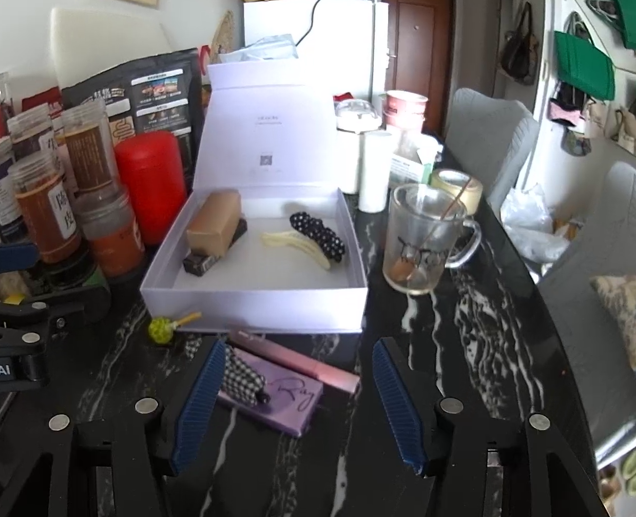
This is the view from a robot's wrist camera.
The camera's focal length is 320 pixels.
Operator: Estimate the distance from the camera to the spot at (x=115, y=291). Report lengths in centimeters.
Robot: 34.6 cm.
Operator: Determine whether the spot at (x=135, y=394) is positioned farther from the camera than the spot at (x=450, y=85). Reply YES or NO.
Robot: NO.
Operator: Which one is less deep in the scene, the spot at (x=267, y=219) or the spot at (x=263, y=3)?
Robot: The spot at (x=267, y=219).
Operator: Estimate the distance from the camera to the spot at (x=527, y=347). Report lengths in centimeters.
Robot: 29.8 cm.
